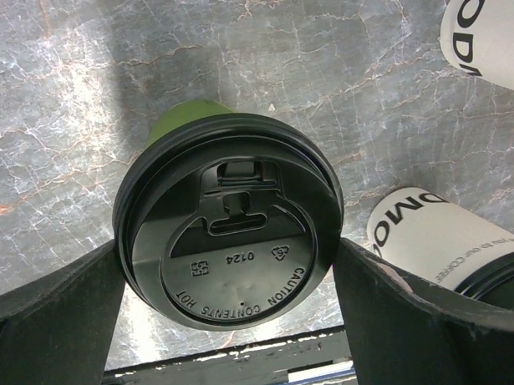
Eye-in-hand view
[INFO] more remote of the white paper coffee cup near (511, 39) and the black lid near (228, 206): The white paper coffee cup.
[INFO] the black lid near (228, 206) grasp width: 8 cm.
[INFO] est. distance the white paper coffee cup near (511, 39) to the black lid near (228, 206): 17 cm.
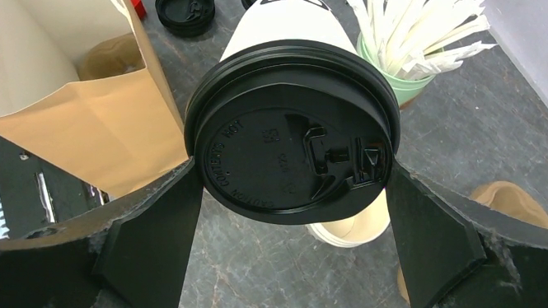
[INFO] more remote of the lid near (292, 129) and the bag: The bag.
[INFO] the lid near (292, 129) grasp width: 8 cm.
[INFO] est. distance the lid near (292, 129) to the bag near (48, 21): 44 cm.
